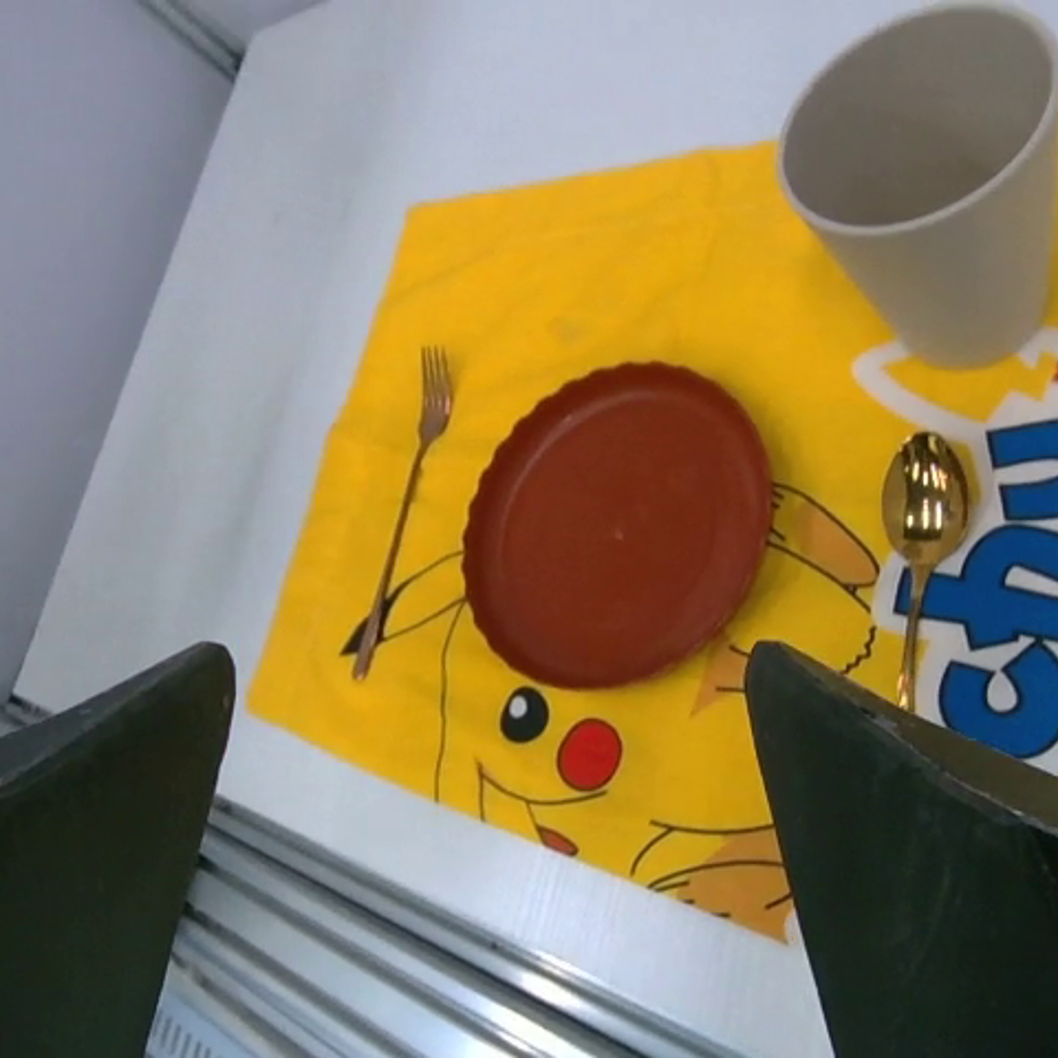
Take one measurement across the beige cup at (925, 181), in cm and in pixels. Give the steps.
Physical size ~ 8.7 cm
Edges: (782, 173), (1054, 190)
Apparent size = sqrt((1054 - 782)**2 + (190 - 173)**2) = 273 px
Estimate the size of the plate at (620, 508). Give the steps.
Physical size ~ 16.8 cm
Edges: (617, 366), (617, 684)
Apparent size = 684 - 366 = 318 px
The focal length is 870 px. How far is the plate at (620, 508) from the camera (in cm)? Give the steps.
Depth = focal length * physical size / apparent size = 870 * 16.8 / 318 = 46.0 cm
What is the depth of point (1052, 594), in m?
0.324
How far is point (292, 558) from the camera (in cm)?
59.7
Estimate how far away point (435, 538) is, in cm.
52.2
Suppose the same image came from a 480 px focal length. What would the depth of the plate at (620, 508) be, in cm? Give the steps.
Depth = focal length * physical size / apparent size = 480 * 16.8 / 318 = 25.4 cm
